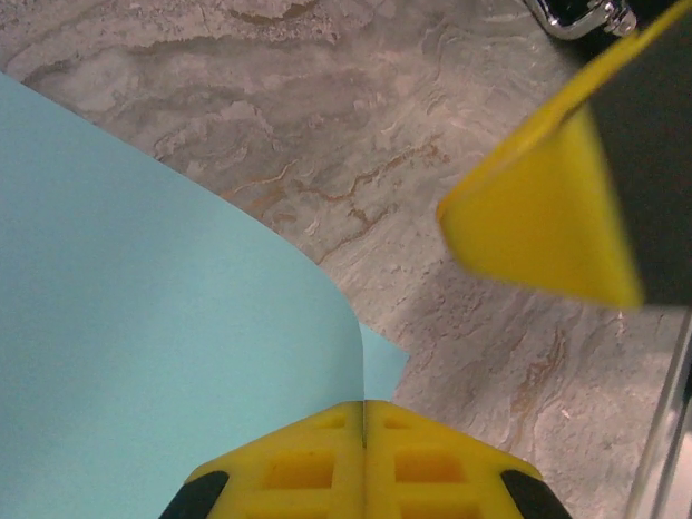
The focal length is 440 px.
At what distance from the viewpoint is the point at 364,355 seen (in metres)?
0.162

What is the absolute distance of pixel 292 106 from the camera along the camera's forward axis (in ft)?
0.549

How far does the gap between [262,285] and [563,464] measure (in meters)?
0.162

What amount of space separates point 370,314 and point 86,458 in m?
0.098

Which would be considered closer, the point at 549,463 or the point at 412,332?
the point at 412,332

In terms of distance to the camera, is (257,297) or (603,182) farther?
(257,297)

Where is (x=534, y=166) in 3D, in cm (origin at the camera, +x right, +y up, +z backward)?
(3.2, 1.6, -7.4)

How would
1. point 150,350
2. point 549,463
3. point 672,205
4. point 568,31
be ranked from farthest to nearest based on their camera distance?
point 568,31, point 549,463, point 150,350, point 672,205

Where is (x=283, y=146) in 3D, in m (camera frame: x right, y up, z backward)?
(-0.023, 0.042, -0.163)

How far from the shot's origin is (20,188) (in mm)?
121

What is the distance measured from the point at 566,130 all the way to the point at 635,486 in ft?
0.754

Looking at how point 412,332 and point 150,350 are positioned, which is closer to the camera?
point 150,350

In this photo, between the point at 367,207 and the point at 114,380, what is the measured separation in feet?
0.344

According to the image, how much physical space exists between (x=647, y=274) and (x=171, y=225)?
0.124 m

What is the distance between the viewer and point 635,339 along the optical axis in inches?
9.32

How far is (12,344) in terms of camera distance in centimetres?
11.4

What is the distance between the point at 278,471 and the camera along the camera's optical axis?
7.0 centimetres

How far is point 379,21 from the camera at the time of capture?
19.4cm

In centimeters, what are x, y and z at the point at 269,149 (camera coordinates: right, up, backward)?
(-2.8, 4.0, -16.0)

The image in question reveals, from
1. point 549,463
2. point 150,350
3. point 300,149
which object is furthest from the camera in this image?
point 549,463

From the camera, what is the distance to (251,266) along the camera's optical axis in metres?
0.147

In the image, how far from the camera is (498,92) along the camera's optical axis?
22.2cm

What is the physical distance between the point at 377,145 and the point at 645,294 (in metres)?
0.129
